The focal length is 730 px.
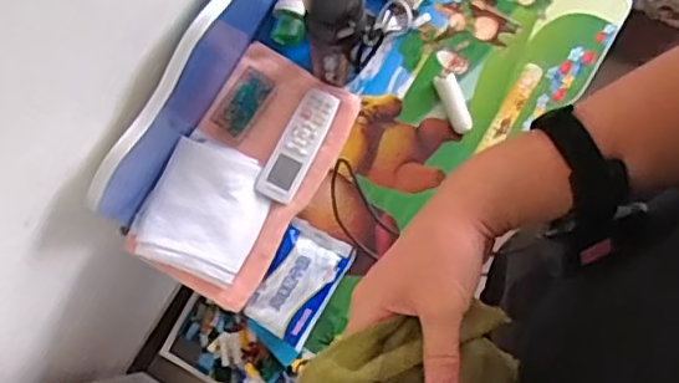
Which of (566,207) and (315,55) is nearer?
(566,207)

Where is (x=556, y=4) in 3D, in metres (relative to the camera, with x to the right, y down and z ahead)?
(0.305, -0.263, 1.022)

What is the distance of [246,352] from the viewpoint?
144.8cm

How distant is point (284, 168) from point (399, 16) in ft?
0.886

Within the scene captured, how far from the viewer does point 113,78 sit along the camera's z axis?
75.3 cm

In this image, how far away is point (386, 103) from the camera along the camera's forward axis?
0.999m

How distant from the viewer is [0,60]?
0.682m

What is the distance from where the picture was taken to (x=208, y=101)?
37.96 inches

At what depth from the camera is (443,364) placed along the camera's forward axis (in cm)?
44.4

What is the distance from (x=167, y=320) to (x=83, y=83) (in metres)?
0.807

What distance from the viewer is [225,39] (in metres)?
0.977

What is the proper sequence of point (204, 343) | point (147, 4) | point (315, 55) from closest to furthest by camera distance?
point (147, 4) < point (315, 55) < point (204, 343)

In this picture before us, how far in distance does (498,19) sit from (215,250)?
1.646 feet

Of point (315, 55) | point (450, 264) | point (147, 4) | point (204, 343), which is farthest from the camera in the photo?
point (204, 343)

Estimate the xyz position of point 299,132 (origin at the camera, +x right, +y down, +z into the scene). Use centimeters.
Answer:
(-5.3, -7.7, 94.7)

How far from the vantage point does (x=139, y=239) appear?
916 millimetres

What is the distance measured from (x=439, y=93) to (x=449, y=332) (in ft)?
1.985

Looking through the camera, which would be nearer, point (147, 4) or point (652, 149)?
point (652, 149)

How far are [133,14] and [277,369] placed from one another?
0.885 metres

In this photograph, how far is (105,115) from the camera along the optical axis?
758 mm

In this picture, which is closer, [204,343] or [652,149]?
[652,149]

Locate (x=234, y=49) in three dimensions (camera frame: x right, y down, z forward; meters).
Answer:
(-0.143, -0.193, 0.986)

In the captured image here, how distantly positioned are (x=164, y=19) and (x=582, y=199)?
0.489 meters
